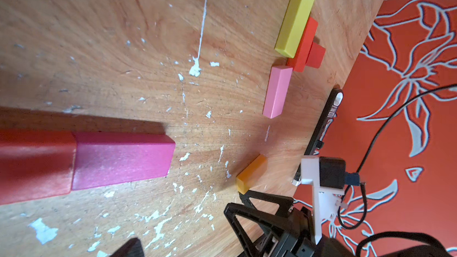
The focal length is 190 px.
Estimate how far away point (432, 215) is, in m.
0.503
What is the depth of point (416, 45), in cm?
51.0
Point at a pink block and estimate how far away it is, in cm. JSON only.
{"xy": [116, 157], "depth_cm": 11.2}
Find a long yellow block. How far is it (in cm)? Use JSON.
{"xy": [288, 43], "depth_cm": 20.6}
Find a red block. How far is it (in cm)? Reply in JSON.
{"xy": [18, 163], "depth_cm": 8.1}
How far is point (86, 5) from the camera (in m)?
0.087
